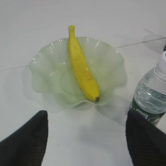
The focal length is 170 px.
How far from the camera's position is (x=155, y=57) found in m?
0.477

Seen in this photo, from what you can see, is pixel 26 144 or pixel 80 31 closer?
pixel 26 144

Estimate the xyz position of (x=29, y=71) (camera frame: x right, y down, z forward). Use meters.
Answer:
(-0.139, -0.031, 0.443)

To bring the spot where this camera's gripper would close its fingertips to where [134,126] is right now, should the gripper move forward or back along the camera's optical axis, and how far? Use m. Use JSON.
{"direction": "back", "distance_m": 0.020}

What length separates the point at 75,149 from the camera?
31.6cm

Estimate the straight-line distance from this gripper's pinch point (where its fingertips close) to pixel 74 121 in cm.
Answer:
23.6

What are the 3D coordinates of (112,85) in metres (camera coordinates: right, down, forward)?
(0.066, 0.005, 0.377)

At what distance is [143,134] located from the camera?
9.0cm

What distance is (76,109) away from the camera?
368 millimetres

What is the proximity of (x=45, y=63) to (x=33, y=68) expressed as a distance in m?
0.040

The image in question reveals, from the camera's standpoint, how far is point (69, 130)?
33.9 centimetres

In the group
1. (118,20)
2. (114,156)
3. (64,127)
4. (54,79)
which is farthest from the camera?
(118,20)

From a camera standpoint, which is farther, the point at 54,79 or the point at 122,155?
the point at 54,79

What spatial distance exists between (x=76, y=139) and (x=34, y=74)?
161 mm

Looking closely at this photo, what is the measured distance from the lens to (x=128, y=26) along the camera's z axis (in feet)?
1.883

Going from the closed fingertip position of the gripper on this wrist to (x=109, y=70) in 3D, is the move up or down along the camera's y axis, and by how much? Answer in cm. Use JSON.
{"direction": "up", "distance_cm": 5.9}

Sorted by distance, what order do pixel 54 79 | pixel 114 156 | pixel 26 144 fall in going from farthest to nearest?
pixel 54 79 > pixel 114 156 > pixel 26 144

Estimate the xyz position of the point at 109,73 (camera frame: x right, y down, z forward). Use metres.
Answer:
(0.063, -0.022, 0.412)

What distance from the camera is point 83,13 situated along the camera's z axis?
0.633 m

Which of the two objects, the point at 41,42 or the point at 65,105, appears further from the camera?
the point at 41,42

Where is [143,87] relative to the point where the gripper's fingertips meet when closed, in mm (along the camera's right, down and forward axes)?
(91, -20, 140)

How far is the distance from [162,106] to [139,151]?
0.189 meters

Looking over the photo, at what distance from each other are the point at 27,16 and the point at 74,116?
44.2cm

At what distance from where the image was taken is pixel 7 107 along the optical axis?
1.225ft

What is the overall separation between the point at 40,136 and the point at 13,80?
0.355 metres

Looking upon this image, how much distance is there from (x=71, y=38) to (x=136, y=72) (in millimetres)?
188

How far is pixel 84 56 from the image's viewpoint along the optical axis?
442 mm
